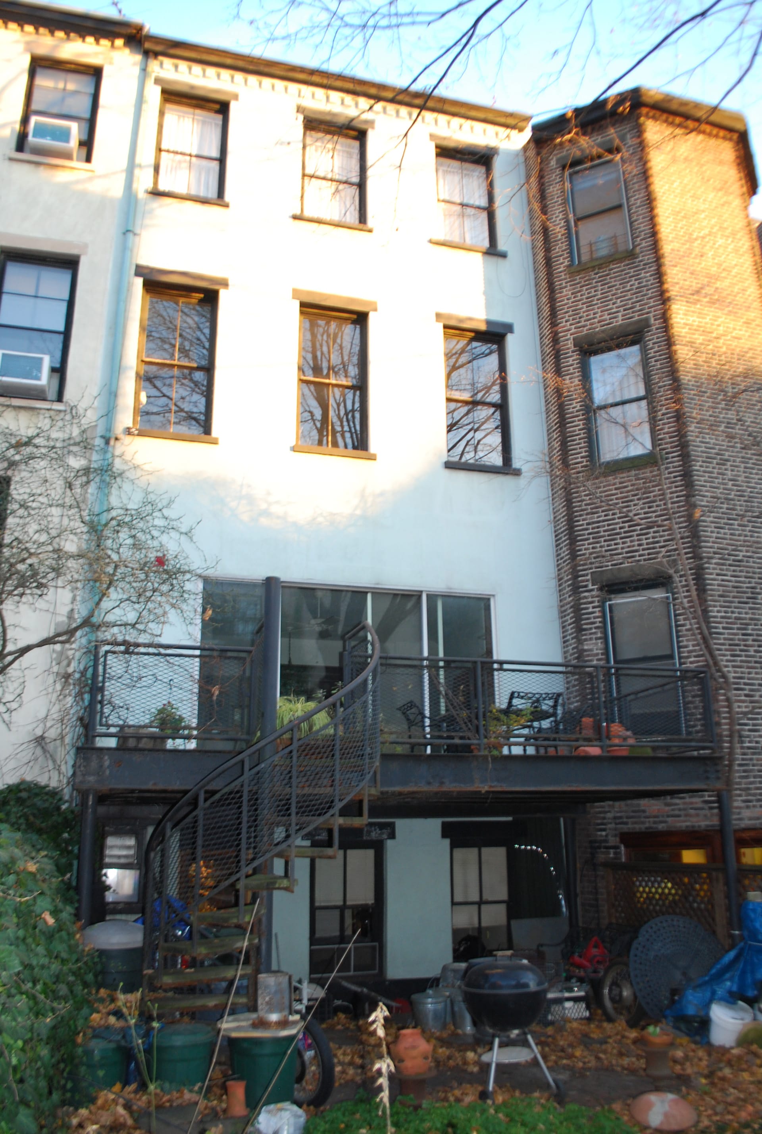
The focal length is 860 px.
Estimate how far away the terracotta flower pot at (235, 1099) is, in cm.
597.7
